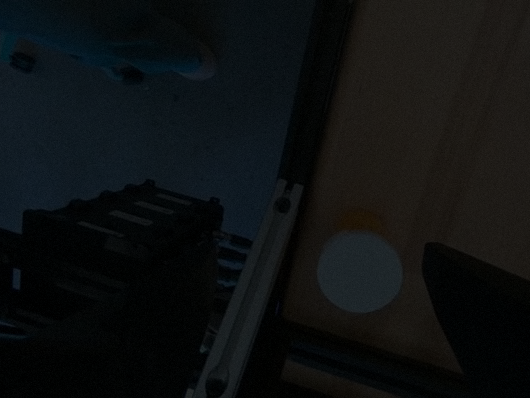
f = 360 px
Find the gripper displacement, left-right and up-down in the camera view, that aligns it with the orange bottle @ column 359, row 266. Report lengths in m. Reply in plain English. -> The alignment correction needed for the orange bottle @ column 359, row 266 in the gripper's own frame is 0.024 meters right and 0.043 meters down.
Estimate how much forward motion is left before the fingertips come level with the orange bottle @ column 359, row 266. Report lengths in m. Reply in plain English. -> Along the tool axis, the orange bottle @ column 359, row 266 sits beyond the tool tip by 0.066 meters.
